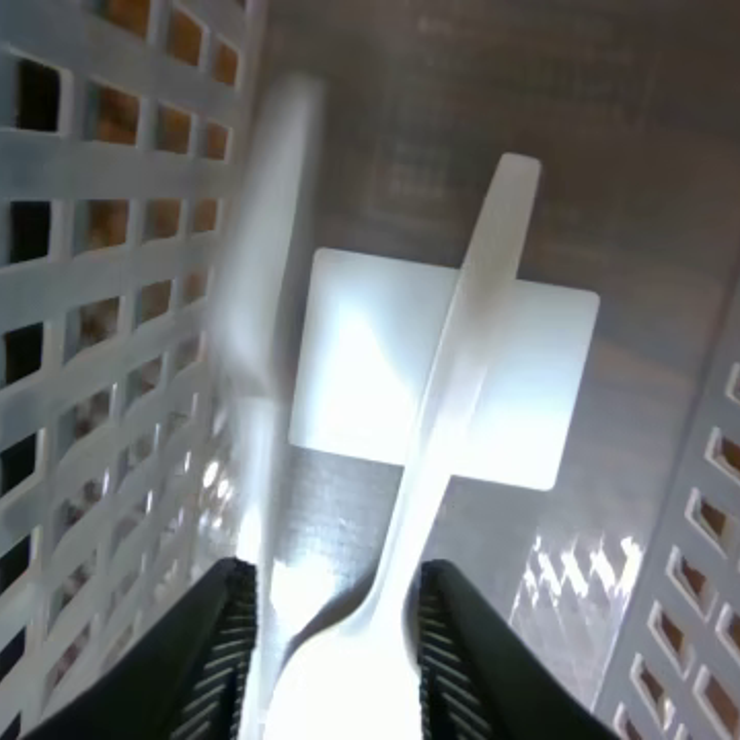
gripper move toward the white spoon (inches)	right: 0.1, then down: 2.7, then forward: 1.8
